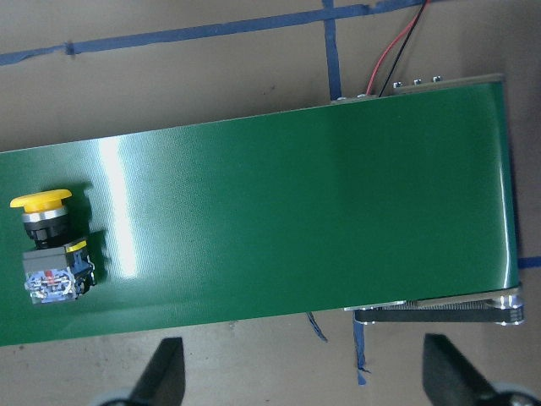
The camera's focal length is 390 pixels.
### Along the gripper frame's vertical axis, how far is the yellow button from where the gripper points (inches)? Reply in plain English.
I'd say 1.8 in up.

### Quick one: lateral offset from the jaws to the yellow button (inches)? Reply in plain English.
I'd say 7.0 in left.

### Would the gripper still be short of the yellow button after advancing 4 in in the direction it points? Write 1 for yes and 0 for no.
1

